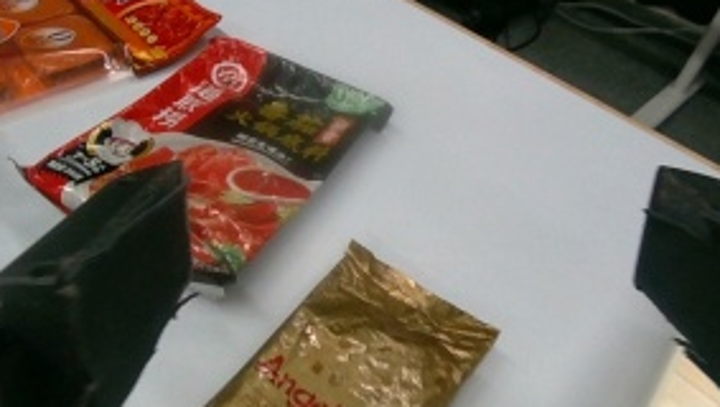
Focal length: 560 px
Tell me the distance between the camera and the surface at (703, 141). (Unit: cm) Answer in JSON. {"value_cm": 152.5}
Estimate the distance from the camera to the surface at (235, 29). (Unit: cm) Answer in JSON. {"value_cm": 48.9}
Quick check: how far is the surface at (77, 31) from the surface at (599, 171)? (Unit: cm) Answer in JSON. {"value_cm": 42.0}
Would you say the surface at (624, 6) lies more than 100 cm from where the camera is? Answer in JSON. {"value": true}
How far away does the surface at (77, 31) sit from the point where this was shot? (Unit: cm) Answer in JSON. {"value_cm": 43.1}
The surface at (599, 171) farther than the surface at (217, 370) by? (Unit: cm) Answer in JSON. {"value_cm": 13.4}
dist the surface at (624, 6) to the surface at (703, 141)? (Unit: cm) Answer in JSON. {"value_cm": 74.3}
